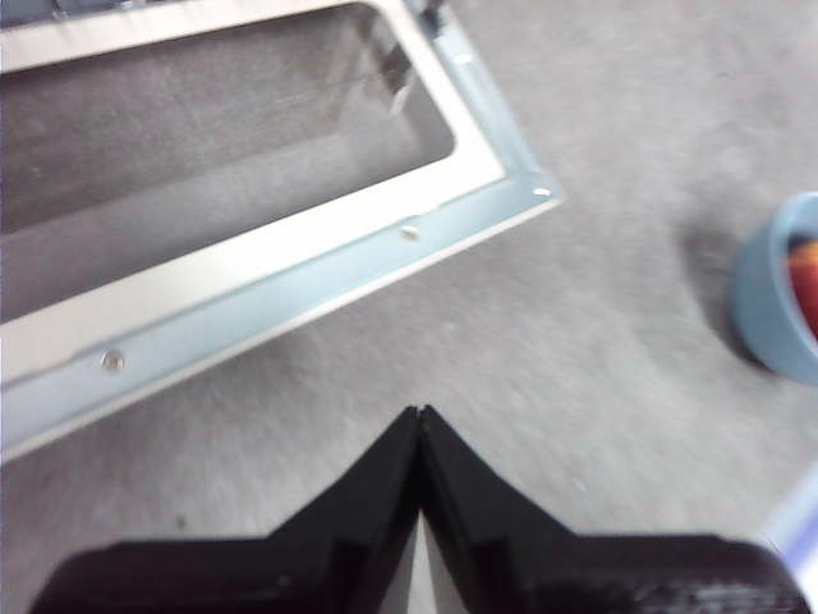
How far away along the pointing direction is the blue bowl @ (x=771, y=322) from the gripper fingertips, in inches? 7.8 in
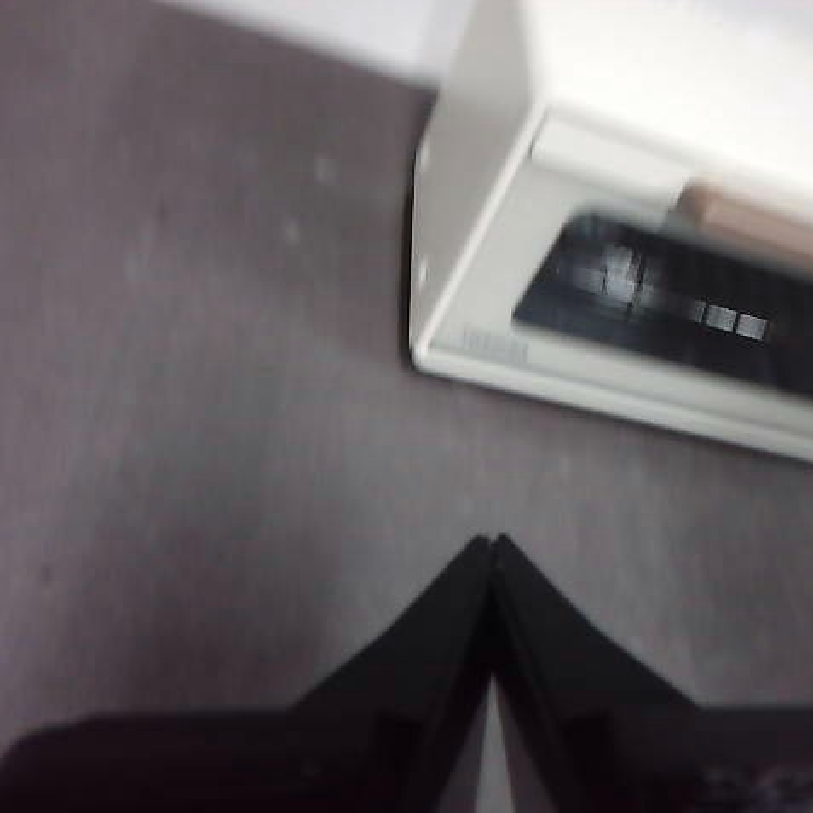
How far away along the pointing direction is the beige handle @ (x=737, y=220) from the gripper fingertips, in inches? 9.7 in
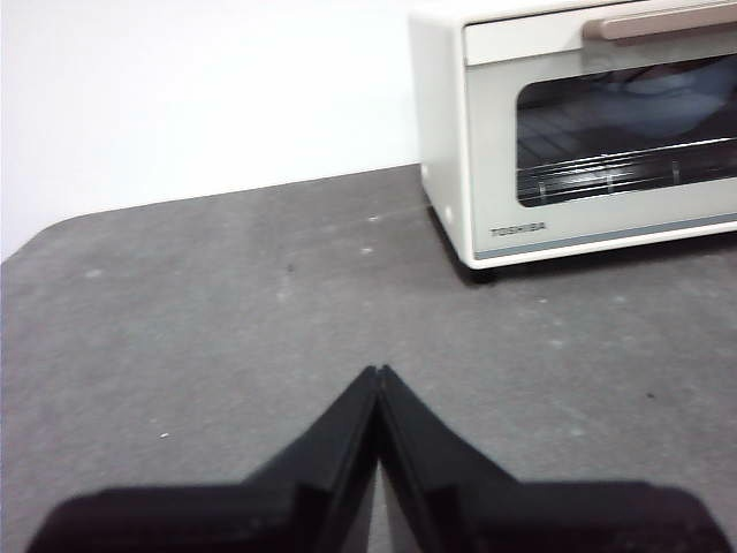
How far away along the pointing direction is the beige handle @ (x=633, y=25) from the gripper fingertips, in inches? 9.2 in
